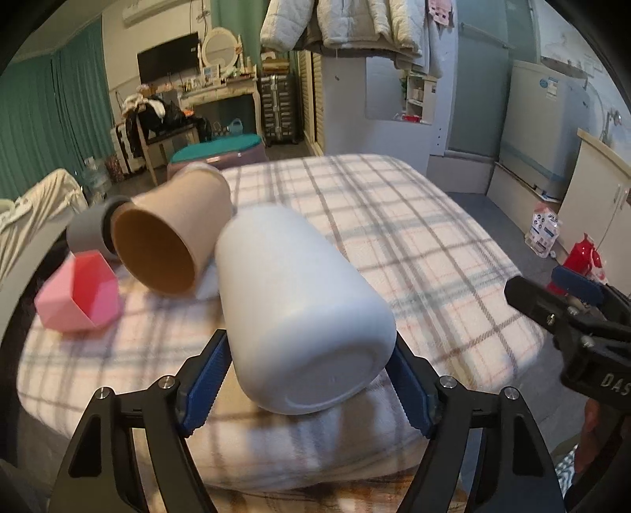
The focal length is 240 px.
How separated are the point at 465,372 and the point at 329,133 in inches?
45.38

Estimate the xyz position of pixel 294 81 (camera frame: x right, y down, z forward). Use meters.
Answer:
(-0.110, -1.687, 1.693)

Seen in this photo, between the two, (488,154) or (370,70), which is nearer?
(370,70)

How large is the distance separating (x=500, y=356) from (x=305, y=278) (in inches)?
6.05

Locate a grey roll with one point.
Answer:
[89, 231]

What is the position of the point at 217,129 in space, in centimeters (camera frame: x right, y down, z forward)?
(-72.7, -115.7, 166.2)

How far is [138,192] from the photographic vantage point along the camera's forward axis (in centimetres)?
167.8

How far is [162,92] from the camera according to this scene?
5.448 feet

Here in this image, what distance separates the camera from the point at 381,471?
9.0 cm

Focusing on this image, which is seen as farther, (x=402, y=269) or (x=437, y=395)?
(x=402, y=269)

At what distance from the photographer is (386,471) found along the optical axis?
0.090 metres

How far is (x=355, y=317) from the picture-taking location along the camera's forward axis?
78mm

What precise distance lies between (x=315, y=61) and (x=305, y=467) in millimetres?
1849

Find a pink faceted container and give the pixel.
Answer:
[79, 292]

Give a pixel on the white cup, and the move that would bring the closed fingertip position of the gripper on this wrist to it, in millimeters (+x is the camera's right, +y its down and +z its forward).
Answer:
[303,311], offset (-1, -22, -54)

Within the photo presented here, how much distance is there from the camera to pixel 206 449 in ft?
0.329

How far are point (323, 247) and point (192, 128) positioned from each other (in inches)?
67.65

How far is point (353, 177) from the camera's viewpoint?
1.039ft

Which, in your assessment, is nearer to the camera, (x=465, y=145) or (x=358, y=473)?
(x=358, y=473)

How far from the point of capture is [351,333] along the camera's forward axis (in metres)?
0.077

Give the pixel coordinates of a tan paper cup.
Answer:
(173, 233)
